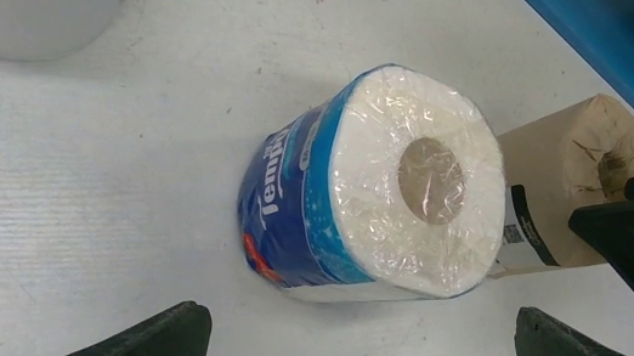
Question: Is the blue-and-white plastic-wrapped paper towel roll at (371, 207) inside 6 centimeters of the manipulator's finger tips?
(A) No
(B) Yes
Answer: (A)

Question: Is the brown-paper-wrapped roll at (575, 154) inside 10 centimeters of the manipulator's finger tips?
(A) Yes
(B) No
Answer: (B)

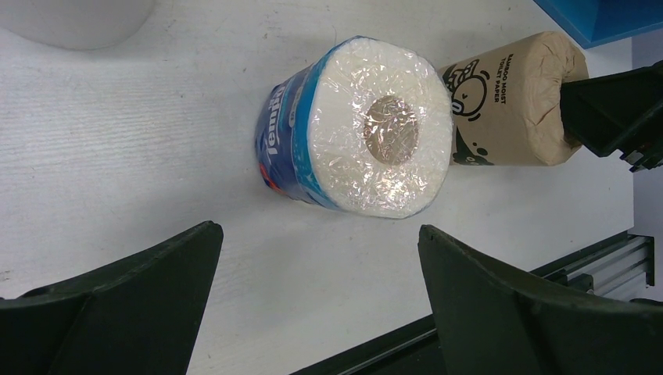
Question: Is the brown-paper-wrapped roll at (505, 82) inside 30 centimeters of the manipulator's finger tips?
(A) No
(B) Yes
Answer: (B)

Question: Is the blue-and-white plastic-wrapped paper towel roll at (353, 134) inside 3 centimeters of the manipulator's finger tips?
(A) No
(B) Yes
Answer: (A)

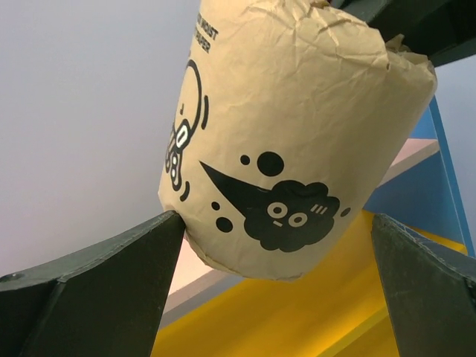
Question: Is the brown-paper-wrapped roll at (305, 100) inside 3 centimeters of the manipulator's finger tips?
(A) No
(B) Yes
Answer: (A)

